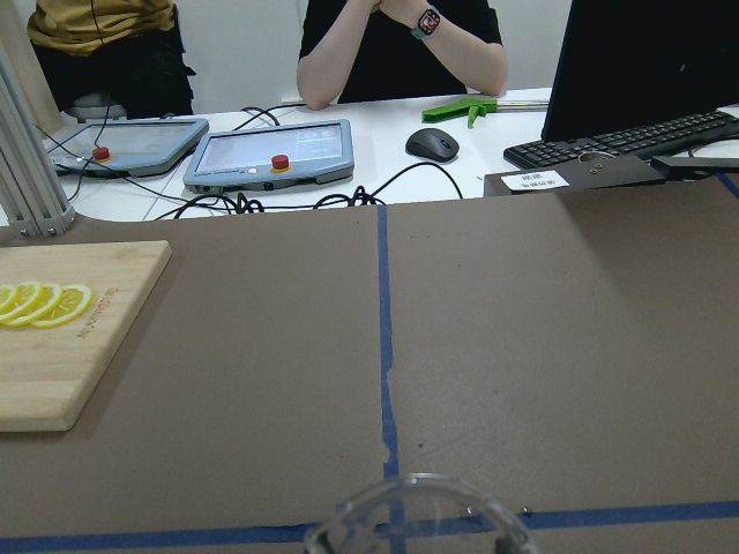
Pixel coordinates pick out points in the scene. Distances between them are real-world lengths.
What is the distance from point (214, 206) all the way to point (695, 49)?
0.709 meters

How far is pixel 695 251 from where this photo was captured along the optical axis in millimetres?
522

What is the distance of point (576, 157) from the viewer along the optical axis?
0.890 meters

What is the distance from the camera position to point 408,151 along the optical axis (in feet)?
3.269

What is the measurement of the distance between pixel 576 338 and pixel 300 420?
23.2 cm

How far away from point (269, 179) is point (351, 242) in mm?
368

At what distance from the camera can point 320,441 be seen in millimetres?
375

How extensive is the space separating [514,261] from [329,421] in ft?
0.832

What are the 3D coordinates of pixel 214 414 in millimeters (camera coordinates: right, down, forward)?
(-117, 105, 401)

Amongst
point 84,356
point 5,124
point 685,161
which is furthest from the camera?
point 685,161

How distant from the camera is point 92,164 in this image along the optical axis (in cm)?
98.4

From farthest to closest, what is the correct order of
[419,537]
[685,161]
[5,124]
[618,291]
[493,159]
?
[493,159] → [685,161] → [5,124] → [618,291] → [419,537]

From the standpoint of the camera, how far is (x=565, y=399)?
389 mm

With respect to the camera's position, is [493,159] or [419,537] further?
[493,159]

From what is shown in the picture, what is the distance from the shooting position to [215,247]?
589mm

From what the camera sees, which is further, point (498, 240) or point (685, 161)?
point (685, 161)

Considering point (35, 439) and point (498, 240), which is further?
point (498, 240)

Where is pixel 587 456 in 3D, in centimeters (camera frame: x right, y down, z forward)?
(14.2, 11.9, 35.1)

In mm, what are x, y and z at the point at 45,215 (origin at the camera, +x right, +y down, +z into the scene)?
(-372, -69, 609)

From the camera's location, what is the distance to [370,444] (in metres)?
0.370

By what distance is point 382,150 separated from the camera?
1.010 metres

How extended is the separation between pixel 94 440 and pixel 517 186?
1.878 ft

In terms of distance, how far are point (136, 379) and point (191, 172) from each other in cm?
57.4
